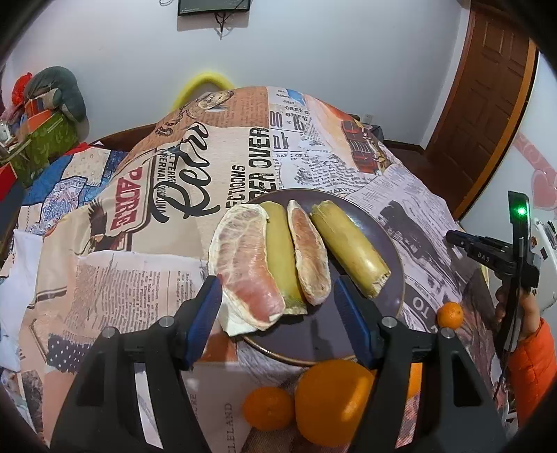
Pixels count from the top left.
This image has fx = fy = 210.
In this image, the depth of the spot at pixel x=461, y=193 is roughly 145 centimeters.
In the comparison between the dark plate located at x=390, y=244 and the spot at pixel x=204, y=63, the closer to the camera is the dark plate located at x=390, y=244.
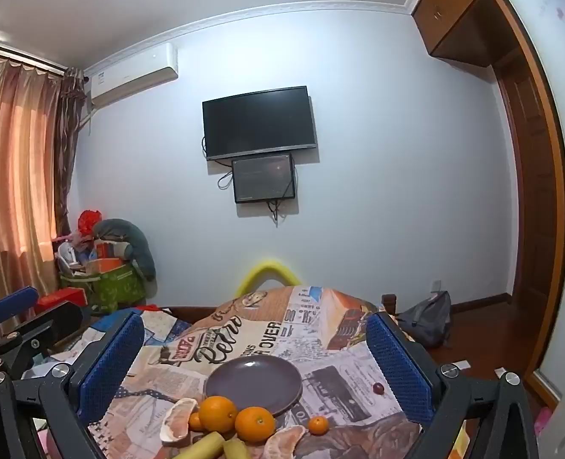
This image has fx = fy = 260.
In this image, the depth of the grey backpack located at x=428, y=321 is roughly 137 centimeters.
In the comparison between the spot at pixel x=67, y=265 and the empty grey plate located at x=253, y=382, the closer to the camera is the empty grey plate located at x=253, y=382.
